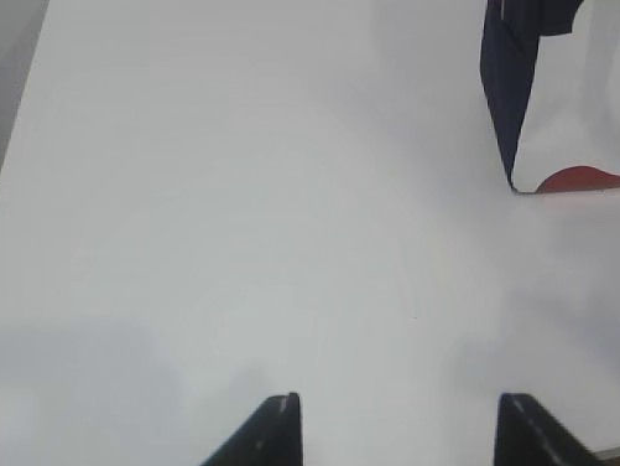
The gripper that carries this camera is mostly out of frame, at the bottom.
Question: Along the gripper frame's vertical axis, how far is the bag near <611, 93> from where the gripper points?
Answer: up: 0.050 m

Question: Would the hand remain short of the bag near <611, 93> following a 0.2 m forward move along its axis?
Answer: yes

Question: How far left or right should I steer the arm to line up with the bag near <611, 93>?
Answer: right: 0.120 m

